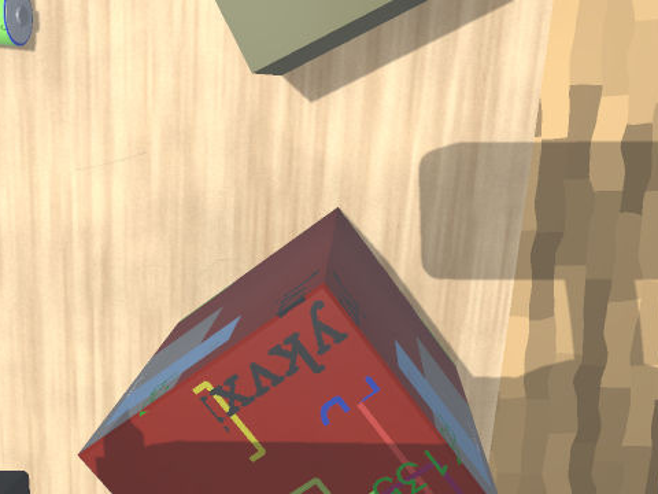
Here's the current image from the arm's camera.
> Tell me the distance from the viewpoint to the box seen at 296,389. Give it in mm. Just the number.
146
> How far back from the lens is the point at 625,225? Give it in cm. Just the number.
22.5
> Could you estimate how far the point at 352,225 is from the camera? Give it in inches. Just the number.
9.0
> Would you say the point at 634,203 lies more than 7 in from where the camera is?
yes
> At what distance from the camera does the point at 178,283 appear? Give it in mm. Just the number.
237
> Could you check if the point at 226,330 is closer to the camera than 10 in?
yes
